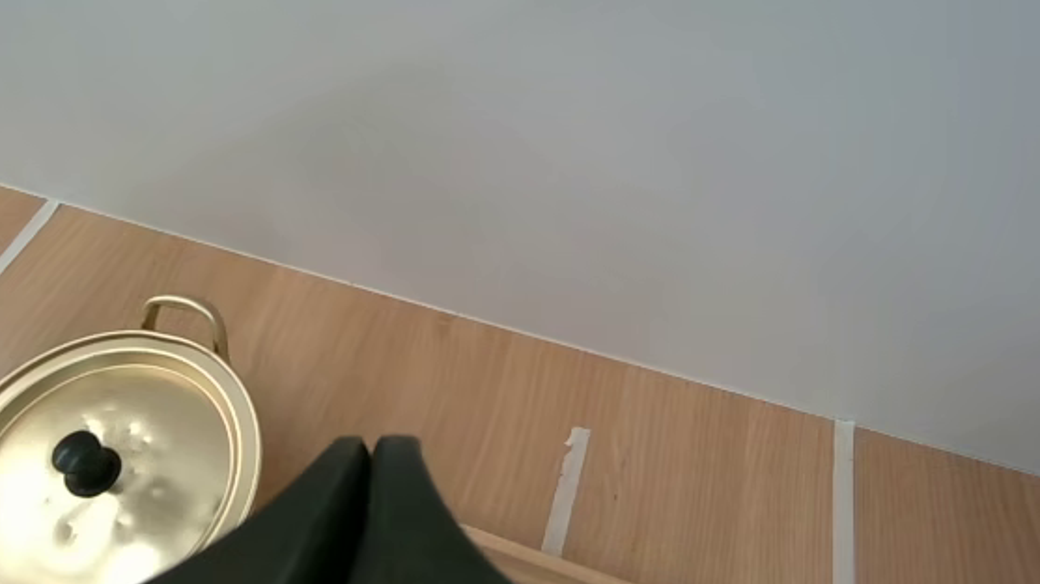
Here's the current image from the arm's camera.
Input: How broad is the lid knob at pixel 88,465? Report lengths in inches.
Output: Roughly 1.3 inches
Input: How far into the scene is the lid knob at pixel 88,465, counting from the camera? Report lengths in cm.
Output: Roughly 35.1 centimeters
